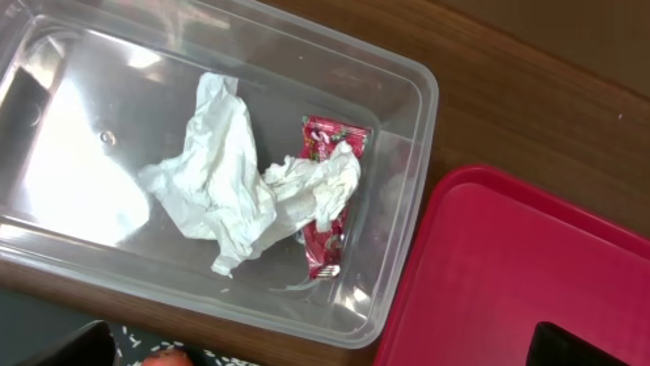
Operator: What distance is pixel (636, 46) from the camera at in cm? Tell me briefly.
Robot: Measured from the camera, pixel (636, 46) is 43.0 centimeters away.
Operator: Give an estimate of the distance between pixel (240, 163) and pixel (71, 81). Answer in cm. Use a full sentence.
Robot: Measured in 3D, the distance from pixel (240, 163) to pixel (71, 81) is 15.3 centimeters.
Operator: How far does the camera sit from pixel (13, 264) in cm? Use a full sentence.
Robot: From the look of it, pixel (13, 264) is 30.6 centimeters from the camera.
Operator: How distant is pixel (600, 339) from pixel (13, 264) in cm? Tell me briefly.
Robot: Pixel (13, 264) and pixel (600, 339) sit about 49.5 centimeters from each other.
